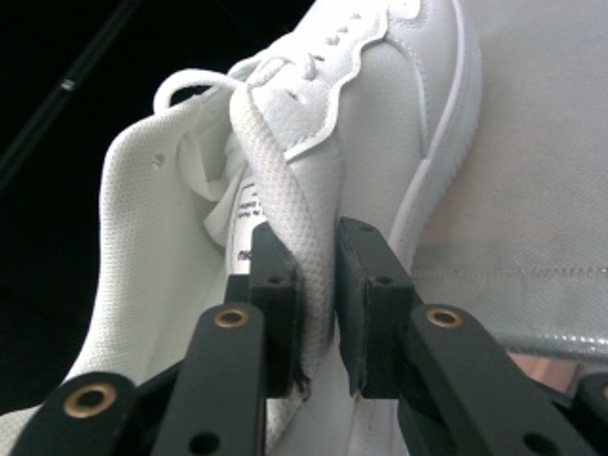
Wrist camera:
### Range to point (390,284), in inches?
3.1 in.

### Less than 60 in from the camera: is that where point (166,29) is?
Yes.

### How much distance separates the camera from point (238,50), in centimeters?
133.4 cm.

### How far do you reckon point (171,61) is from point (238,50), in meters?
0.251 m.

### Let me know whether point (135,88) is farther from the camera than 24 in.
Yes.

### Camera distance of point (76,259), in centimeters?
104.7 cm.

